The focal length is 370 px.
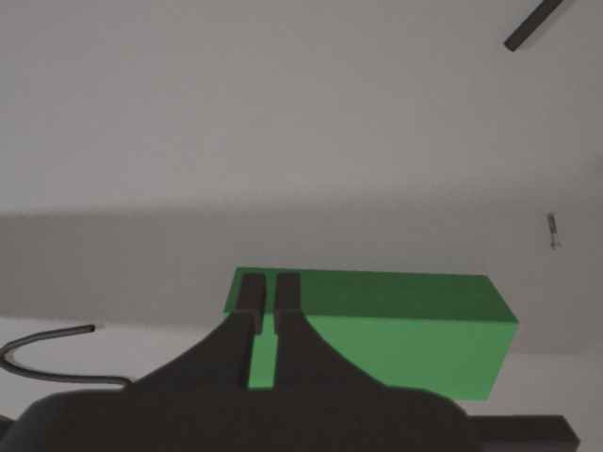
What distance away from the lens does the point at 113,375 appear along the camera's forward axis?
265 mm

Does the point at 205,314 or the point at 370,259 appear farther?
the point at 205,314

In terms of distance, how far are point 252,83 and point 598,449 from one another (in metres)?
0.377

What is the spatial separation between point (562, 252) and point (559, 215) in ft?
0.084

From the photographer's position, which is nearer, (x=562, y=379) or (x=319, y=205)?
(x=319, y=205)

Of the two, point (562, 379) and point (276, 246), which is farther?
point (562, 379)

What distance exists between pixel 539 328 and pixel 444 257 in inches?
3.43

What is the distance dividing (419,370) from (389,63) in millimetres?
154

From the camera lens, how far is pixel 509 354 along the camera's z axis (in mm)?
247

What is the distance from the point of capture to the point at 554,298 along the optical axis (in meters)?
0.223

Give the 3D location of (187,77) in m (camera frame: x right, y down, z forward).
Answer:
(-0.051, -0.067, 0.167)

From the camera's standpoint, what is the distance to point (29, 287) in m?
0.227

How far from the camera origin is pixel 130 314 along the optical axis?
0.237 meters

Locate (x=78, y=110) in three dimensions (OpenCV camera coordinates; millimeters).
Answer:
(-105, -54, 175)

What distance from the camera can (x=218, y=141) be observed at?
18.1cm

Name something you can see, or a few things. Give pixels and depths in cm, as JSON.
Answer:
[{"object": "bolt", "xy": [553, 233], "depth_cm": 19.7}, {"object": "block", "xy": [398, 327], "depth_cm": 18.3}]

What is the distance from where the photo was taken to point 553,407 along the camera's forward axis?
0.891ft

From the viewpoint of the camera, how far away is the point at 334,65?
6.42 inches
